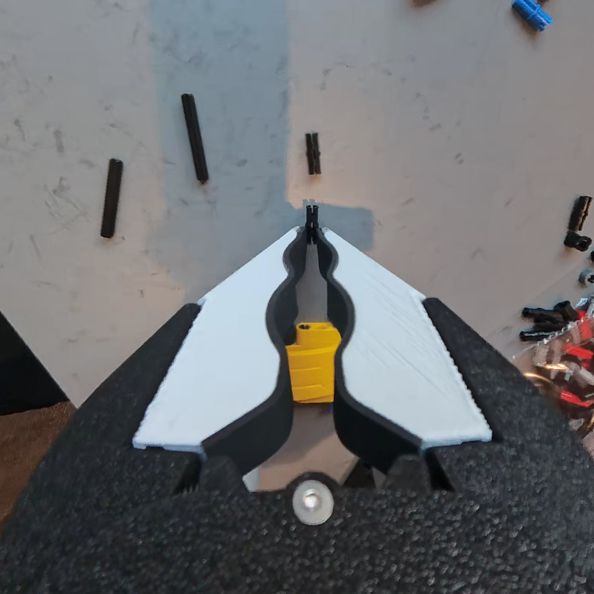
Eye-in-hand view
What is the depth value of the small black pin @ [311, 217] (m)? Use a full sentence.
The camera is separated from the small black pin @ [311, 217] by 0.149 m.
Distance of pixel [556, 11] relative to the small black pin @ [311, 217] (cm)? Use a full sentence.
The actual distance between the small black pin @ [311, 217] and pixel [556, 11] is close to 12.5 cm.
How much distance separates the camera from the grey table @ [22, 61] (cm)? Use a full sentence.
The distance between the lens and the grey table @ [22, 61] is 12.8 cm.
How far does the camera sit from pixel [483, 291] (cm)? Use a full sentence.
The camera sees pixel [483, 291] at a depth of 17.4 cm.
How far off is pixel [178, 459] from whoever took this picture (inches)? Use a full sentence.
Measured from the camera, pixel [178, 459] is 2.5 in away.
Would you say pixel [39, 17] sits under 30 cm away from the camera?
yes
